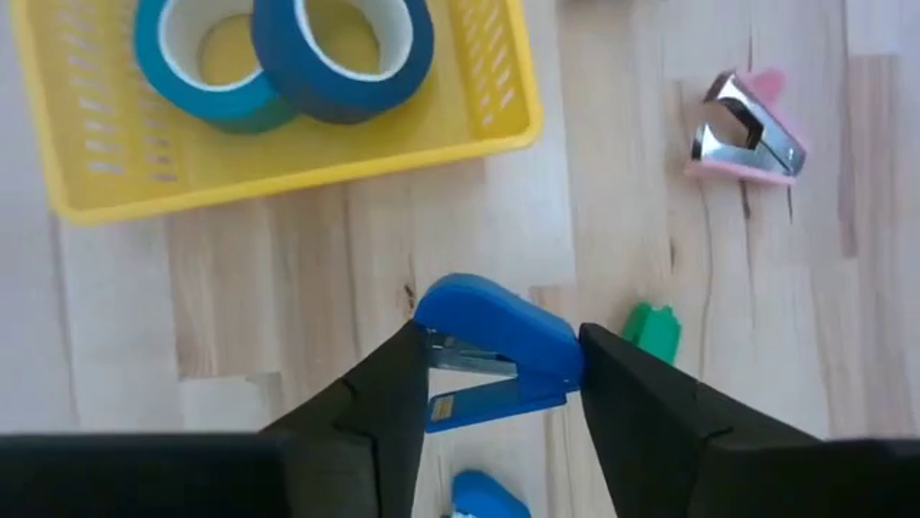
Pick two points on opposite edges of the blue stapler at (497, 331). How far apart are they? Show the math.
Physical span ~ 3.0 cm
Opposite edges: (492, 282), (507, 415)
Span in pixels = sqrt((507 - 492)**2 + (415 - 282)**2) = 134 px
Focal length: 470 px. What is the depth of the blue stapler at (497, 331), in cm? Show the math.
Distance from the camera = focal length * physical span / span in pixels = 470 * 3.0 / 134 = 10.5 cm
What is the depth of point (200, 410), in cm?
19.8
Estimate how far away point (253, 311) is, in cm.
19.8
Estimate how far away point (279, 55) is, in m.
0.154
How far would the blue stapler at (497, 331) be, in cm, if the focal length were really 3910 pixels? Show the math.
Distance from the camera = focal length * physical span / span in pixels = 3910 * 3.0 / 134 = 87.5 cm
